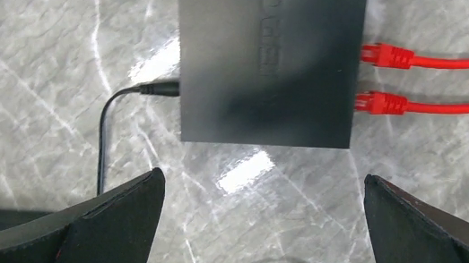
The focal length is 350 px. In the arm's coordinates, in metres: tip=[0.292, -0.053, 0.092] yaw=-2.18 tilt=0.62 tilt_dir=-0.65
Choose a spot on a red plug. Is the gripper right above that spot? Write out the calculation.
Red plug: at (377, 103)
Where the gripper would land: (264, 143)
Gap right in the image ≈ 0.068 m
Gap up in the image ≈ 0.023 m
Image right, in the arm's axes = (cos(yaw), sin(yaw)) = (cos(-2.18), sin(-2.18)) = (-0.572, -0.820)
Image up, in the arm's axes = (-sin(yaw), cos(yaw)) = (0.820, -0.572)
Move = gap right × image right + gap up × image up = 0.068 × (-0.572, -0.820) + 0.023 × (0.820, -0.572) = (-0.020, -0.069) m
New position = tip + move = (0.292, -0.053) + (-0.020, -0.069) = (0.272, -0.122) m
Length of the move = √((-0.020)² + (-0.069)²) = 0.072 m
Lined up (within 0.02 m)? 0.072 ≥ 0.02, so no
